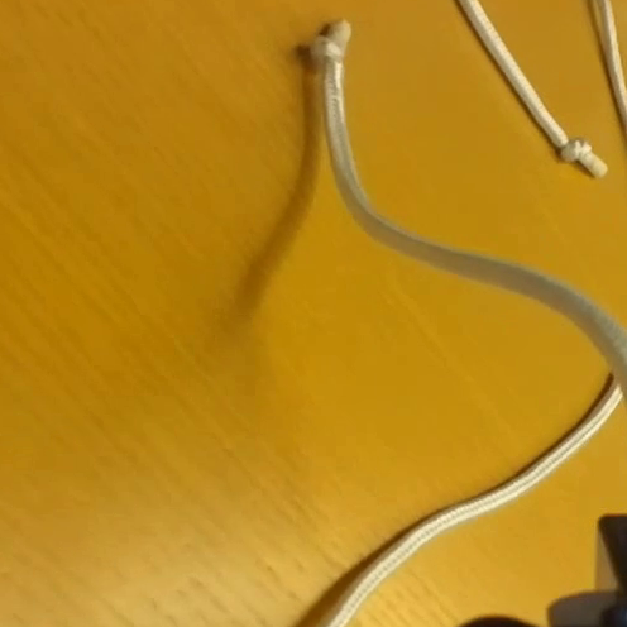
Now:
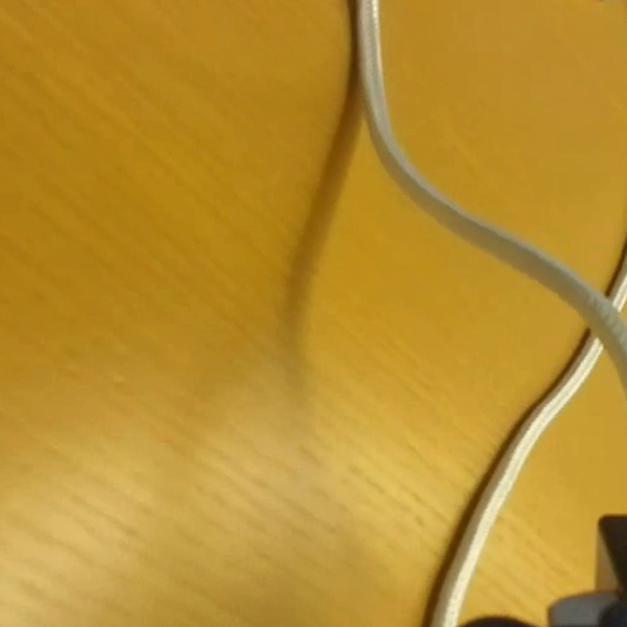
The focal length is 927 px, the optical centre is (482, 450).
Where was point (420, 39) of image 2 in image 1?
[394, 187]
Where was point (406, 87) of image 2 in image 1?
[369, 227]
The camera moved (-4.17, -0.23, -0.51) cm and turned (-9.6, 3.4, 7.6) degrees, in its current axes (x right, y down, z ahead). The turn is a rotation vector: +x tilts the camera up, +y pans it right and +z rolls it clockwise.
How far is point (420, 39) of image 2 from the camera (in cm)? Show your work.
In image 1: (394, 187)
Lens distortion: small
Corrected for the turn = (394, 187) rotated by (9.6, -3.4, -7.6) degrees = (283, 25)
Parallax in x = 283 - 420 = -137 px
Pixels from centre = 283 - 482 = -199 px
Depth = (focal length × move right - pixels from centre × move ahead) / parallax = (927 × (-4.17) - (-199) × (-0.51)) / (-137) = (-3865.59 - 101.49) / (-137) = -3967.08 / (-137) = 29.0 cm
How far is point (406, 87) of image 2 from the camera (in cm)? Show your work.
In image 1: (369, 227)
Lens distortion: small
Corrected for the turn = (369, 227) rotated by (9.6, -3.4, -7.6) degrees = (263, 74)
Parallax in x = 263 - 406 = -143 px
Pixels from centre = 263 - 482 = -219 px
Depth = (focal length × move right - pixels from centre × move ahead) / parallax = (927 × (-4.17) - (-219) × (-0.51)) / (-143) = (-3865.59 - 111.69) / (-143) = -3977.28 / (-143) = 27.8 cm
